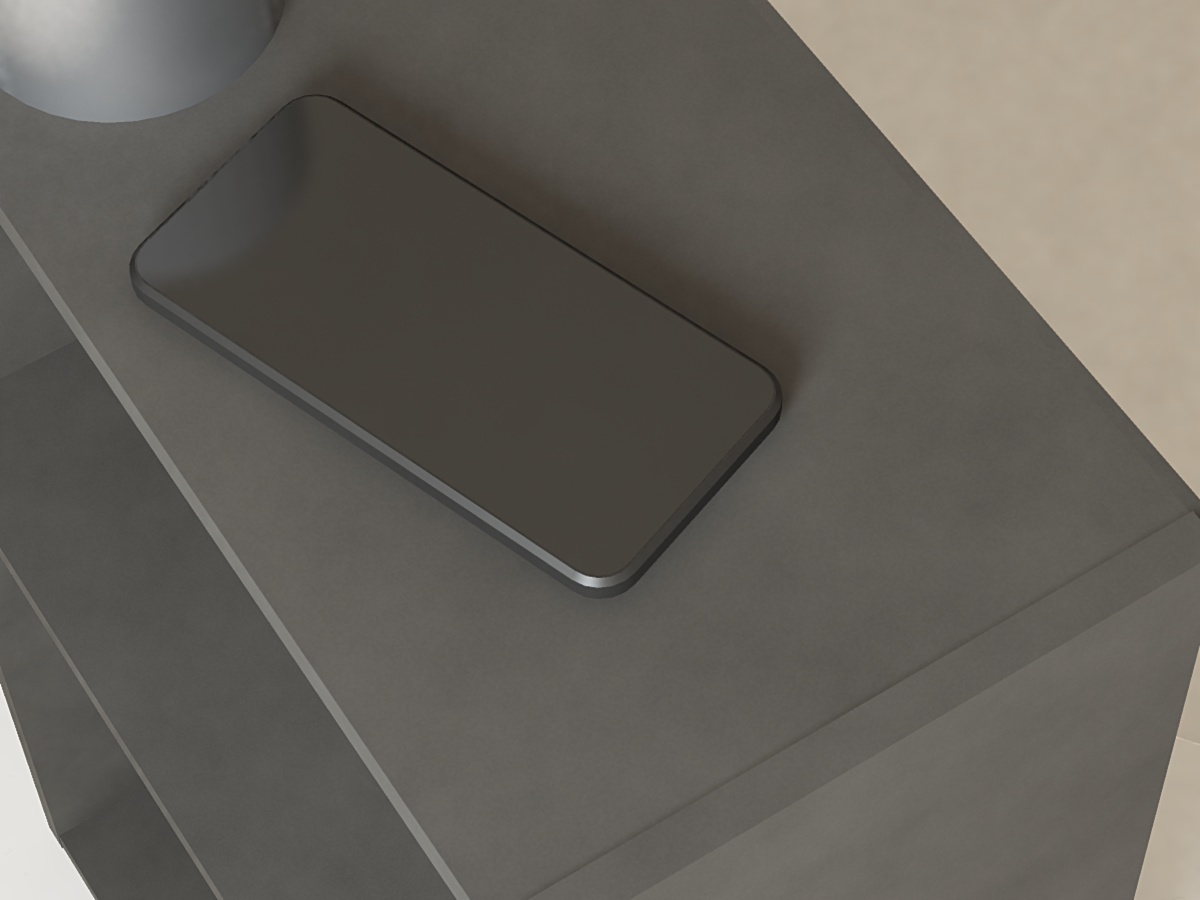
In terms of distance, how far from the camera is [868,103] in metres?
2.83

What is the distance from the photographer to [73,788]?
142.0 centimetres

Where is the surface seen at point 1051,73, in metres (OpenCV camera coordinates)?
(0.370, -0.309, 2.841)

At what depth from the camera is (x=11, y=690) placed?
52.62 inches

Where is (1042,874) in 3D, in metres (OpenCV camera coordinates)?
(0.111, 0.106, 0.865)

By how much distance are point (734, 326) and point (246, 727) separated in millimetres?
357

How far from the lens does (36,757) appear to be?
1385mm

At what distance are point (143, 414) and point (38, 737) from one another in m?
0.60

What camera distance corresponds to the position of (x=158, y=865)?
4.704ft

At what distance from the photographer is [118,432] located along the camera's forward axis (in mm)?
1171

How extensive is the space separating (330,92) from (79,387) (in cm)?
36.1

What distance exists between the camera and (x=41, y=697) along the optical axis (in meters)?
1.35

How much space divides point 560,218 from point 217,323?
0.09 meters

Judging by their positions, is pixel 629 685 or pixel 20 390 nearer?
pixel 629 685

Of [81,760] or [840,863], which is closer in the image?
[840,863]

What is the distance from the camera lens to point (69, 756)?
1399mm

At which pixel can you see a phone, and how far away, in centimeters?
(459, 343), 79.4 centimeters

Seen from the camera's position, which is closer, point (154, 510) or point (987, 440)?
point (987, 440)
